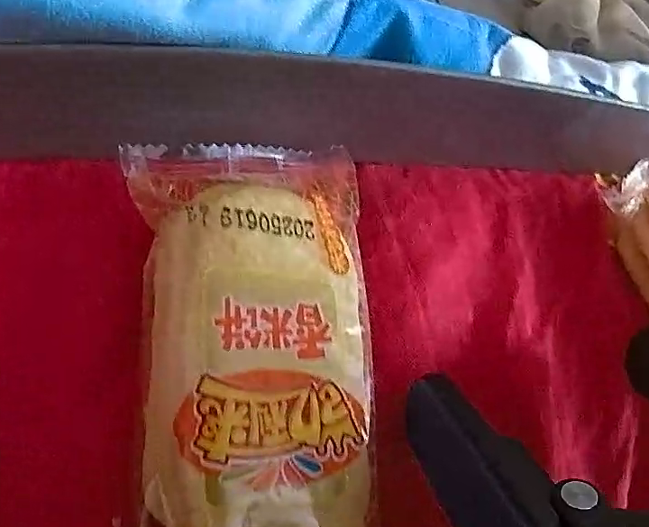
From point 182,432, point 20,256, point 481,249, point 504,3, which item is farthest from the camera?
point 504,3

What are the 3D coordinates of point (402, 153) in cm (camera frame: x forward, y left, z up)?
(15.0, -2.2, 2.9)

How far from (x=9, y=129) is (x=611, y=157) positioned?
0.605 feet

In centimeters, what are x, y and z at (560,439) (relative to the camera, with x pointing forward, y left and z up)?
(13.0, -6.3, -4.5)

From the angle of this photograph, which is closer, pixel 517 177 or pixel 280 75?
pixel 280 75

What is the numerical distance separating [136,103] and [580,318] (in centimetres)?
13.1

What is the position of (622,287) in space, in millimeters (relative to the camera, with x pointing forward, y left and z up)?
(160, -96, -9)

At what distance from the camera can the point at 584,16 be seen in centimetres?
16.2

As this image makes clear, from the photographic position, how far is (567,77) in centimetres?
14.7

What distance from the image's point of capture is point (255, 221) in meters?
0.10

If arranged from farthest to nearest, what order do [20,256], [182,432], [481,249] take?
[481,249]
[20,256]
[182,432]

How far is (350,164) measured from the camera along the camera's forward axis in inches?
5.34

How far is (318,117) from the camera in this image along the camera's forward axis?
12.8cm

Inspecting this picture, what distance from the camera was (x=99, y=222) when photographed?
0.12 metres

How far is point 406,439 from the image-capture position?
11.7 cm

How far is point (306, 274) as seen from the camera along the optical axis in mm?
105

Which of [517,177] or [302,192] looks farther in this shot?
[517,177]

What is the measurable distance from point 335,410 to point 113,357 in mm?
45

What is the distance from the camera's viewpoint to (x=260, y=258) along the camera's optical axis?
101 mm

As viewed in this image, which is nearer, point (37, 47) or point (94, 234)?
point (37, 47)

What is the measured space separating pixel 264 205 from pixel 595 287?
0.358 ft

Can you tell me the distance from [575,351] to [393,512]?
0.07 m

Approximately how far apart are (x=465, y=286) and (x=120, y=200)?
0.289 feet
